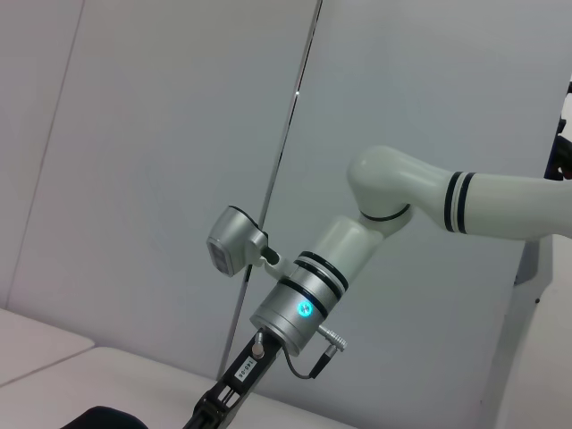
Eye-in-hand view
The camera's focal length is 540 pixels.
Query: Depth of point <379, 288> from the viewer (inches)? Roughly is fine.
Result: 33 inches
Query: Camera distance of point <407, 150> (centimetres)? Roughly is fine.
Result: 82 centimetres
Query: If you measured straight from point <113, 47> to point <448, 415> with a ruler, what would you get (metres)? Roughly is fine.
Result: 0.77 metres
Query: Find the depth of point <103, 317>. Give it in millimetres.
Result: 899 millimetres
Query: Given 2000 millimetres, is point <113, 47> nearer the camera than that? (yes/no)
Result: yes
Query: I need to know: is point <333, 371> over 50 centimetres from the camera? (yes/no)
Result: yes
